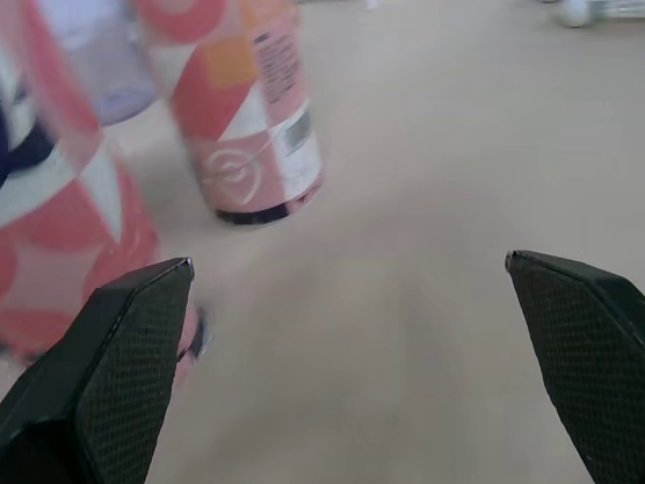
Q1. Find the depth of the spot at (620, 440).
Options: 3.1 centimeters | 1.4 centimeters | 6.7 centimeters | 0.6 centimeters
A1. 6.7 centimeters

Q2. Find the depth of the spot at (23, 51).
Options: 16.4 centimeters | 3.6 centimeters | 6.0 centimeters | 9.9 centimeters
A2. 9.9 centimeters

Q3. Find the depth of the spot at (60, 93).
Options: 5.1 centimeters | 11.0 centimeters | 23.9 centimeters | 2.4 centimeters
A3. 11.0 centimeters

